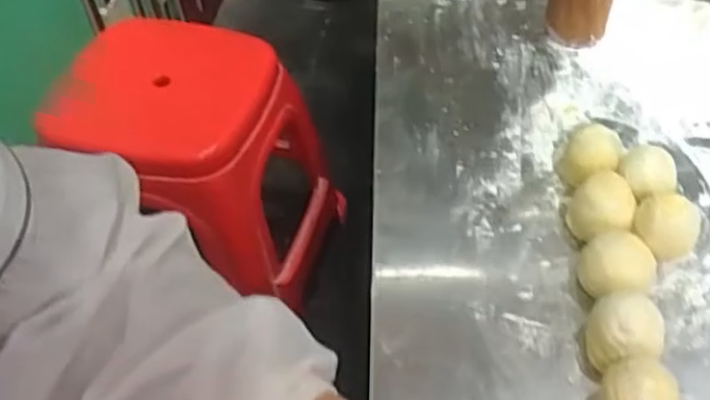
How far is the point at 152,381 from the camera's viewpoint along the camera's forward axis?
13.26 inches

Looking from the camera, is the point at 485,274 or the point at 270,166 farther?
the point at 270,166

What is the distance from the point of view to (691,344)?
1.499 ft

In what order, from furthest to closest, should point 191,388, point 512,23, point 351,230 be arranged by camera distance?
point 351,230 → point 512,23 → point 191,388

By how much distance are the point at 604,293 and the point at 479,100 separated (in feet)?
0.74

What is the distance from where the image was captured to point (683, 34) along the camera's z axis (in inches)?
25.82

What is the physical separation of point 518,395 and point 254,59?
2.645ft

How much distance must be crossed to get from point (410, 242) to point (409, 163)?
84 millimetres

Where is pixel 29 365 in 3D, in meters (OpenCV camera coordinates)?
(-0.138, 0.072, 0.352)

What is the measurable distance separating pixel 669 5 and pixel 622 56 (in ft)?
0.38

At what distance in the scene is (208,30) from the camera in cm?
116.0

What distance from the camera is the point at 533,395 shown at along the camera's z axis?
44.7 centimetres

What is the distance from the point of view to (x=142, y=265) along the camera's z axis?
0.37m

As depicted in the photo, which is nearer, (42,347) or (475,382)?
(42,347)

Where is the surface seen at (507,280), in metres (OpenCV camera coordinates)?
(0.111, 0.058, 0.494)

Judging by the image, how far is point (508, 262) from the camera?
1.657 ft

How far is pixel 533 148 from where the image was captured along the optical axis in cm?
57.7

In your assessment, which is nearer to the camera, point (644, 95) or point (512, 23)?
point (644, 95)

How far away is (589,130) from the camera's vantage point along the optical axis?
524mm

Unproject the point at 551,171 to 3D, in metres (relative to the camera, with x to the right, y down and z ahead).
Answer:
(0.164, -0.024, 0.559)

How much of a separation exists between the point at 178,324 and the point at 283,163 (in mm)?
1258

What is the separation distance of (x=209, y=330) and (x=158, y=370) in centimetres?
2.6

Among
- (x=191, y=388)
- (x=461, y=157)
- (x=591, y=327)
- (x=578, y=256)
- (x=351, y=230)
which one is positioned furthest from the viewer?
(x=351, y=230)
